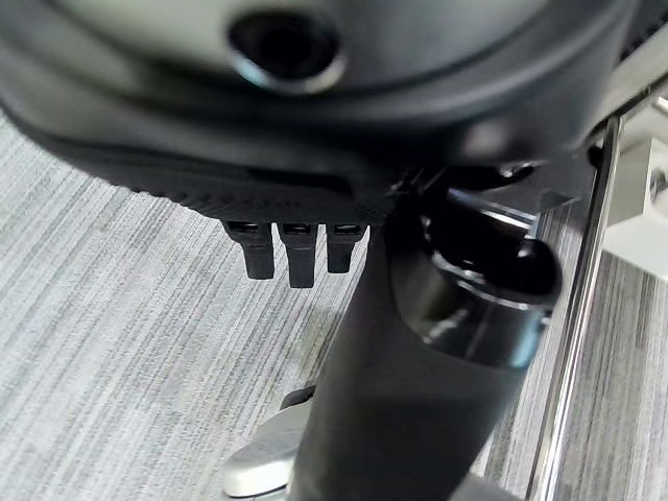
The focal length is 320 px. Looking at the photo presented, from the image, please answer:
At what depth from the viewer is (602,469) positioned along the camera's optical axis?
2.039ft

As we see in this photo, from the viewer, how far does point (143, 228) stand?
0.599 meters

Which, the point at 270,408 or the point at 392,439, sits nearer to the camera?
the point at 392,439

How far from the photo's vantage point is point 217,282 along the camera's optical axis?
598 mm

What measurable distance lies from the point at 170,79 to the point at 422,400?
0.073m

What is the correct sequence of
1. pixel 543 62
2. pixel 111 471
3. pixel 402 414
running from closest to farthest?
pixel 543 62 < pixel 402 414 < pixel 111 471

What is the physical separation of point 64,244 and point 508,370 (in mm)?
757

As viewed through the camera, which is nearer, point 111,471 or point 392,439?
point 392,439

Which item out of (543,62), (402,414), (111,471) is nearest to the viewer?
(543,62)

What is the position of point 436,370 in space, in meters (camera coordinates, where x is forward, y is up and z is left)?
(0.062, -0.021, -0.017)

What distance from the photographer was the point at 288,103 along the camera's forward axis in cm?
5.1

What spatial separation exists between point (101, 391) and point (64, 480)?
144 millimetres

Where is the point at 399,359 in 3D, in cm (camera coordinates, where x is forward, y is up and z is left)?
(6.5, -2.0, -1.0)

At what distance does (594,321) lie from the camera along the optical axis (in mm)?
687

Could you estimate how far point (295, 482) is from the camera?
0.117 m

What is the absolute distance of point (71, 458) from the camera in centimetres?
51.0

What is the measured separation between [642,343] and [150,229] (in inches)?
41.45

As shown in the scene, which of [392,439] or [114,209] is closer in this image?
[392,439]

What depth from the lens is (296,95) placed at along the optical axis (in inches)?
1.99

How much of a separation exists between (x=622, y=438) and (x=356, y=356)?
0.862 meters

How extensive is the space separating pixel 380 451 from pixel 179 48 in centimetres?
8.8

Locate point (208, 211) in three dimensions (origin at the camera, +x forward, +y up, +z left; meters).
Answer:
(0.078, 0.013, 0.035)

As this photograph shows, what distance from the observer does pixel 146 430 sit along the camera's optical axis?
20.98 inches
